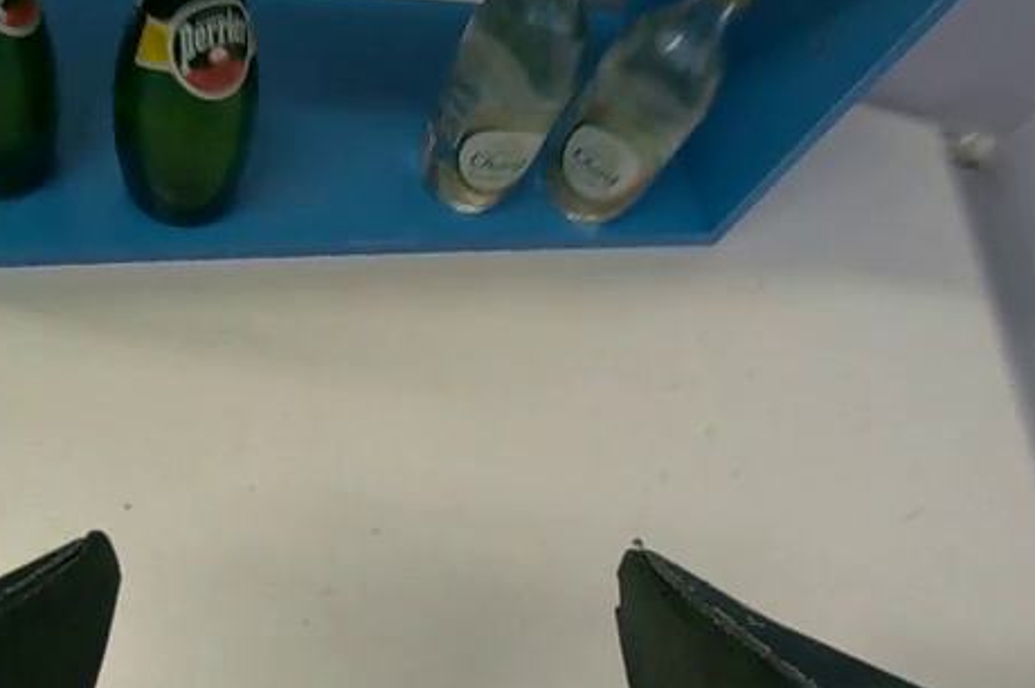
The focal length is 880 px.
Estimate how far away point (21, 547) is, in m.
0.401
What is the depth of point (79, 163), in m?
0.472
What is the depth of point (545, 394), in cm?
51.2
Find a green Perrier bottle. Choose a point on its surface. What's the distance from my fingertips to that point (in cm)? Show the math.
Where the fingertips would meet: at (364, 567), depth ≈ 14.9 cm
Green Perrier bottle: at (185, 84), depth ≈ 38.1 cm
Ahead = object depth - fingertip depth = 38.1 - 14.9 = 23.2 cm
Right of the fingertips ≈ -8.7 cm
Down from the fingertips ≈ -18.2 cm
Total distance = sqrt(ahead^2 + right^2 + down^2) = sqrt(23.2^2 + (-8.7)^2 + (-18.2)^2) = 30.7 cm
